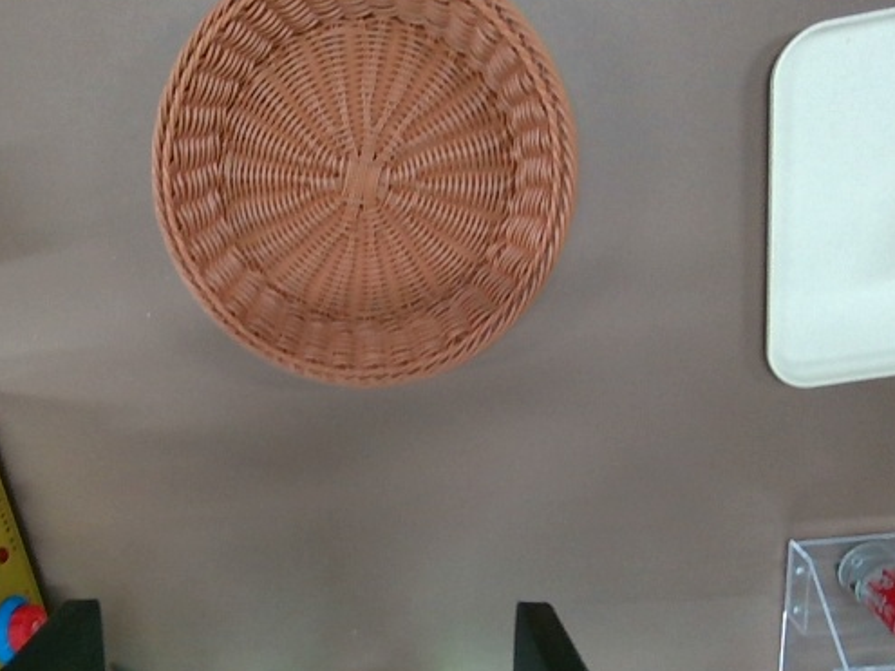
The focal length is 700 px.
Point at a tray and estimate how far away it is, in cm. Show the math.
Pixel: (850, 198)
Edge pixels: (852, 17), (852, 382)
Size in pixels = 382 - 17 = 365 px
Actual size ~ 26.8 cm
Distance from the camera = focal length * actual size / size in pixels = 700 * 26.8 / 365 = 51.4 cm
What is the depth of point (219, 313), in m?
0.52
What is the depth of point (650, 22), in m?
0.49
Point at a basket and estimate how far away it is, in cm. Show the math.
Pixel: (366, 161)
Edge pixels: (152, 165), (575, 165)
Size in pixels = 575 - 152 = 423 px
Actual size ~ 28.9 cm
Distance from the camera = focal length * actual size / size in pixels = 700 * 28.9 / 423 = 47.8 cm
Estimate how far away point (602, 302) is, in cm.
55.6
